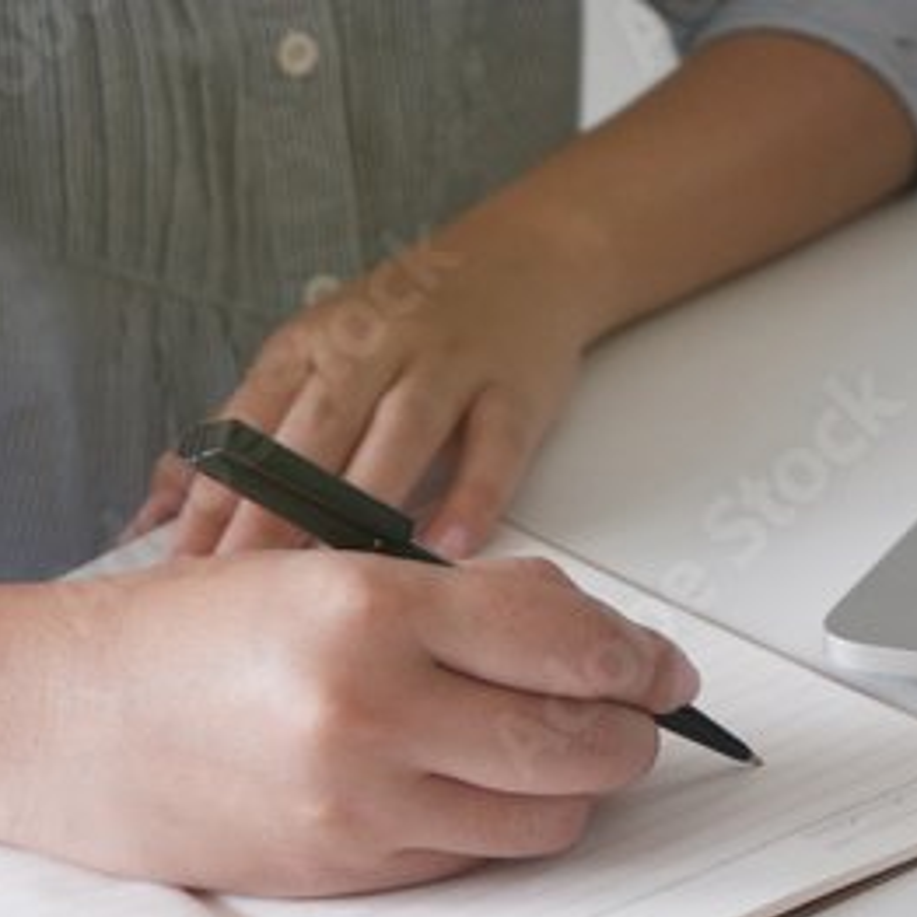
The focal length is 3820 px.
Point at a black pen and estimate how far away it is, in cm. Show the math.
Position in the image: (355, 526)
Opposite edges: (194, 428), (754, 757)
Size in pixels = √((754 - 194)² + (757 - 428)²) = 649 px
True size ≈ 13.0 cm
Distance = focal length · true size / size in pixels = 3820 · 13.0 / 649 = 76.5 cm
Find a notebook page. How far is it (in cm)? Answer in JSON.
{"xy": [666, 845], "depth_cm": 75.7}
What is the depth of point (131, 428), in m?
1.089
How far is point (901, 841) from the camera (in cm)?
75.2
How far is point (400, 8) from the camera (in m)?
1.114
